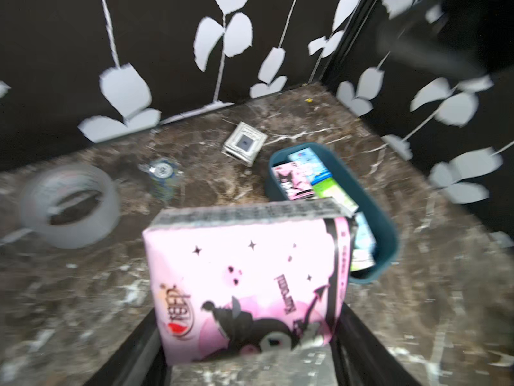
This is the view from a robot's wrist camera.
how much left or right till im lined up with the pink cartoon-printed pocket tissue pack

0.003 m to the left

